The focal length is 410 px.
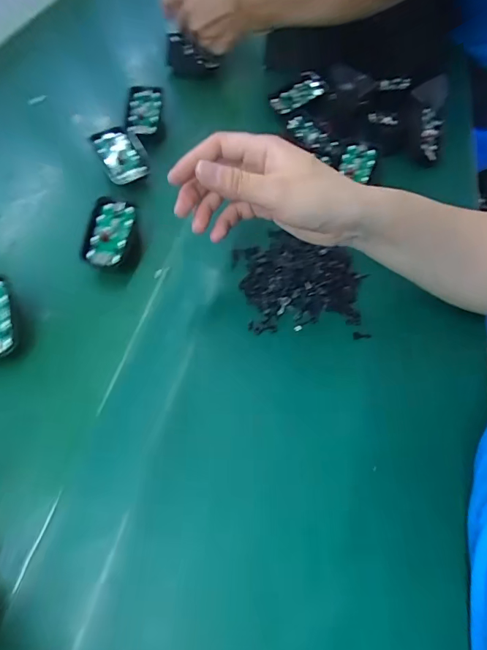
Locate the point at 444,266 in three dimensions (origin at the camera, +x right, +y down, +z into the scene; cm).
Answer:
(15.4, -4.5, 31.4)

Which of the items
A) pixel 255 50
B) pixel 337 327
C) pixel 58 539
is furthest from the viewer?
pixel 255 50

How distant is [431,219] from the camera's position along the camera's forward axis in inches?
11.78

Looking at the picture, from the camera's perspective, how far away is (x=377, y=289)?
1.268 ft

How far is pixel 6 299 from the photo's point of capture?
34.1cm

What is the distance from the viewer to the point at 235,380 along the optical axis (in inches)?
14.08

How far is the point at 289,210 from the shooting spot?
0.28 meters

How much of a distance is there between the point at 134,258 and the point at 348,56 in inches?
15.47

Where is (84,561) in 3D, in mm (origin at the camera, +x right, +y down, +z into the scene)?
(-102, 152, 264)

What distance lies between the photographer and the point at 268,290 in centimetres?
37.3

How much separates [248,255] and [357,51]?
34.3cm

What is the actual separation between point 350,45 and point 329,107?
10.3 cm

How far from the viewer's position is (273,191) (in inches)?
10.79

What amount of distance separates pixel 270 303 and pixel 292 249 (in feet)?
0.20

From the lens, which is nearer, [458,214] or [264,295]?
[458,214]

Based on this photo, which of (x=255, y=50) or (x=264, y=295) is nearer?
(x=264, y=295)

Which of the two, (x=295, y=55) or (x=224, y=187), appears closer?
(x=224, y=187)

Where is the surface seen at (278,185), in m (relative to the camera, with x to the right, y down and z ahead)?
(0.024, -0.093, 0.274)

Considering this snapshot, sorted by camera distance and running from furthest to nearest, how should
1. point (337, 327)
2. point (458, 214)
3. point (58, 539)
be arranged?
point (337, 327) > point (458, 214) > point (58, 539)

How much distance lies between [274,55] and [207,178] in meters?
0.38

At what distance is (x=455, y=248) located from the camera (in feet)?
1.01

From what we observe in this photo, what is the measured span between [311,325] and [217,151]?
6.41 inches

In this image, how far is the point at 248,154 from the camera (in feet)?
0.96
